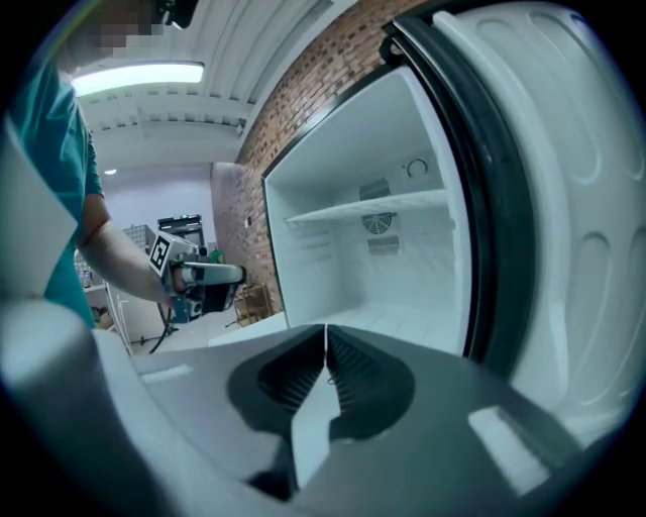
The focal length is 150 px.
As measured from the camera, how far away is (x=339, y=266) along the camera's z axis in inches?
18.61

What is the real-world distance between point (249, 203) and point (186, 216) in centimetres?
482.9

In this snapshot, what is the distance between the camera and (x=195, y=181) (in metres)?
4.198

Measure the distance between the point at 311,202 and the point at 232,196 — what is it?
2.295 meters

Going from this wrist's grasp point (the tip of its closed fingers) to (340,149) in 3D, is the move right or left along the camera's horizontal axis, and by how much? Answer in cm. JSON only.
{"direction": "right", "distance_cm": 3.7}

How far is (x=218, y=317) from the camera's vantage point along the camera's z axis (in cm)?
236.8

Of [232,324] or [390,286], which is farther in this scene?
[232,324]

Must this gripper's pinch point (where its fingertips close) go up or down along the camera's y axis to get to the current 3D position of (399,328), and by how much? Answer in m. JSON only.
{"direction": "down", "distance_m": 0.105}

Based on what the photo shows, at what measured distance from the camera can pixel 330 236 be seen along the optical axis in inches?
18.04

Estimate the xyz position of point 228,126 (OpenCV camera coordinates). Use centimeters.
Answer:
(-130.8, -172.7, 150.1)

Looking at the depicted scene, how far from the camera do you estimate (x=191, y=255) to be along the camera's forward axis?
0.204 meters

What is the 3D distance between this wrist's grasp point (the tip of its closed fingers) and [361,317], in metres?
0.302

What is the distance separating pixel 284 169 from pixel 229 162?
2.415 meters

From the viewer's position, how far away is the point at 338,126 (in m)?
0.194

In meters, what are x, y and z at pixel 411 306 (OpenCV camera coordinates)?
(0.210, 0.128, 0.330)

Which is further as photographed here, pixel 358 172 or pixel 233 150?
pixel 233 150

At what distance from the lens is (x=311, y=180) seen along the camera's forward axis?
0.358 metres

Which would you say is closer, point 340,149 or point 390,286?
point 340,149

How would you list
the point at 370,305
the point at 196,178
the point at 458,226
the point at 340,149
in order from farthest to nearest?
the point at 196,178 > the point at 370,305 > the point at 340,149 > the point at 458,226

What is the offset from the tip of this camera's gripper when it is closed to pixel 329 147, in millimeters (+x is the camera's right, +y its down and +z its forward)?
(16, -246, 139)

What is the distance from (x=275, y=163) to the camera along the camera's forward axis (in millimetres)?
296

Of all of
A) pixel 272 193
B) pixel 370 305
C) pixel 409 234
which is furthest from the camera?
pixel 370 305

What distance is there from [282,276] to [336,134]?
0.319 m

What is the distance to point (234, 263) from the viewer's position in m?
2.755

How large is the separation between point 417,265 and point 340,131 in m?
0.304

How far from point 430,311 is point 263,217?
4.406ft

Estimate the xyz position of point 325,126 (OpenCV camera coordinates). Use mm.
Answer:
(1, -195, 194)
